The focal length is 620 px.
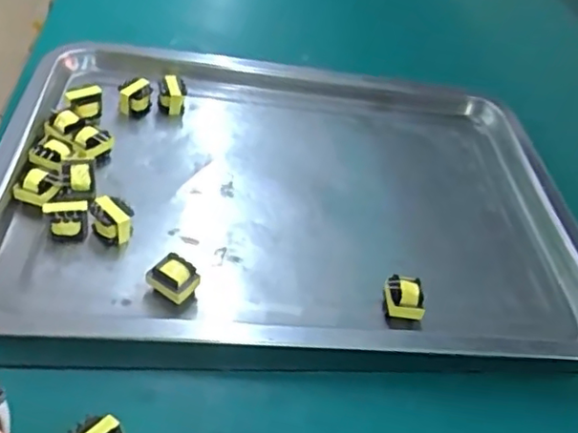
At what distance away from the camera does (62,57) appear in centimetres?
47.0

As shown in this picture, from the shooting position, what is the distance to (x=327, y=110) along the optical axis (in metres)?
0.503

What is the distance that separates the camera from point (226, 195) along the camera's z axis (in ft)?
1.370

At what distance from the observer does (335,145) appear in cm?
46.9

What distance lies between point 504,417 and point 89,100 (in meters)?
0.391

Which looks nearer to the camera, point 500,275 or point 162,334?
point 162,334

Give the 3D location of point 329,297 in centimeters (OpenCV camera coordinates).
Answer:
(2.3, 4.6, 35.7)

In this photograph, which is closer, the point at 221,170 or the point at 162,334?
the point at 162,334

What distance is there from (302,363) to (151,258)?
11.1cm

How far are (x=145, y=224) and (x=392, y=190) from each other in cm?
17.0

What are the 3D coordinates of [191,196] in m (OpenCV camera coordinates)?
(-0.064, -0.013, 0.408)

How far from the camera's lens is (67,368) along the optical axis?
31.0 centimetres

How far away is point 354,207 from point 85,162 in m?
0.177

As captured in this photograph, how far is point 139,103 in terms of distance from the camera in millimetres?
449

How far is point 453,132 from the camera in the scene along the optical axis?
0.522 meters

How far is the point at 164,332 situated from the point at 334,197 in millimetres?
167

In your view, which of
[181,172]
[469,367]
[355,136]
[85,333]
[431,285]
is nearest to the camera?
[85,333]

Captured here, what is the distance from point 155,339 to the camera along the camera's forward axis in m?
0.313

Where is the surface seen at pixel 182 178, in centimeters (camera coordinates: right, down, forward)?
(-7.2, -2.6, 42.1)

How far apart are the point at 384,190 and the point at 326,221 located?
0.174ft

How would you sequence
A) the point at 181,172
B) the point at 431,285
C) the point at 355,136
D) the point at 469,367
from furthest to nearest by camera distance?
1. the point at 355,136
2. the point at 181,172
3. the point at 431,285
4. the point at 469,367

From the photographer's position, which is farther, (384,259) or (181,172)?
(181,172)

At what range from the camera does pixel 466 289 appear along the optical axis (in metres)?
0.379
